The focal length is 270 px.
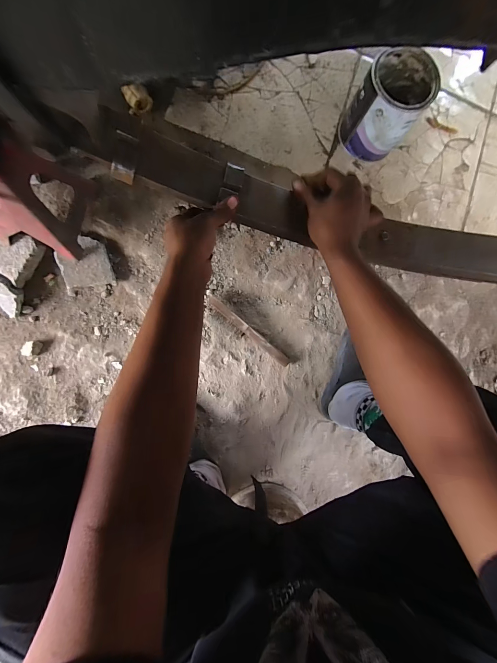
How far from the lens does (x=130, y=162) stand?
1.079ft

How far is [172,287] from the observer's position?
0.294m

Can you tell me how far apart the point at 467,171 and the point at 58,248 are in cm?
100.2

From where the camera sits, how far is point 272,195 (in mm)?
404

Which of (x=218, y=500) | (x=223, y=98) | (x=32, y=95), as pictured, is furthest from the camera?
(x=223, y=98)

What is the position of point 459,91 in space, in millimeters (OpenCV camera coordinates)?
(558, -636, 723)

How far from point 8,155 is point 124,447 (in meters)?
0.460

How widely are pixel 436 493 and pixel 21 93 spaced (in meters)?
0.497

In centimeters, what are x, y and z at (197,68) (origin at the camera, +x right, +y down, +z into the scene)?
(-11.6, -60.0, 62.4)

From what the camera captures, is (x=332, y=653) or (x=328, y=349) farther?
(x=328, y=349)

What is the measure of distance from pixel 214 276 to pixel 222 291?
0.040m

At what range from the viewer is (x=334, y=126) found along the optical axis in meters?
0.669

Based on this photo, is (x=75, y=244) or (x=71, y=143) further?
(x=75, y=244)

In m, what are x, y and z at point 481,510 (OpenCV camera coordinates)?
(0.179, 0.137, 0.209)

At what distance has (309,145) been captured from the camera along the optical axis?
0.665 meters

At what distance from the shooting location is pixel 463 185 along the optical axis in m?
0.712

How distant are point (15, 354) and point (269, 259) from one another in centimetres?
59.9

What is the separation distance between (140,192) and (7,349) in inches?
17.59

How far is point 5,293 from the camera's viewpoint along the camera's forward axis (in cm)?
56.2

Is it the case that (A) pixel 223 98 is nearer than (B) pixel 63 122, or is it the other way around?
(B) pixel 63 122

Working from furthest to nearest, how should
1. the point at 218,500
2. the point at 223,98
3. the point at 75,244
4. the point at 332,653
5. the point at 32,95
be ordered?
the point at 223,98
the point at 75,244
the point at 218,500
the point at 32,95
the point at 332,653

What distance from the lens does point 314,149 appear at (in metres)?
0.666

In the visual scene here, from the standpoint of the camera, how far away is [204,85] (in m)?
0.628
